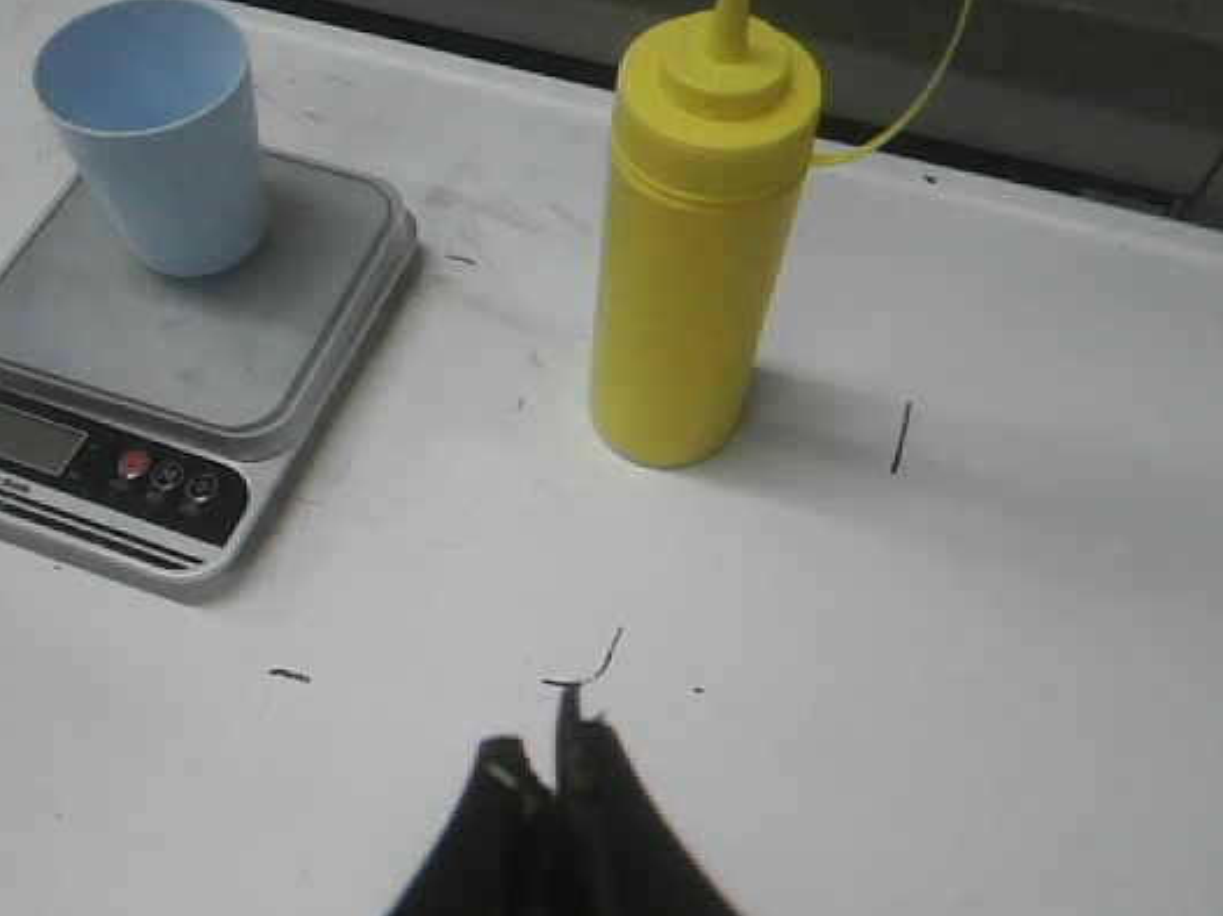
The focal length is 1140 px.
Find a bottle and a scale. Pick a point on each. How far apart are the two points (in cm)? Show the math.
Bottle: pixel (719, 91), depth ≈ 32.4 cm
Scale: pixel (122, 417), depth ≈ 44.2 cm
Offset in the image plane ≈ 22.6 cm
Depth offset = 44.2 − 32.4 = 11.8 cm
Straight-line distance = √(offset in the image plane² + depth offset²) = √(22.6² + 11.8²) = 25.5 cm
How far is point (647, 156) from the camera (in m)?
0.338
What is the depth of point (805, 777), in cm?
39.4
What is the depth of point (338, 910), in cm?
37.0
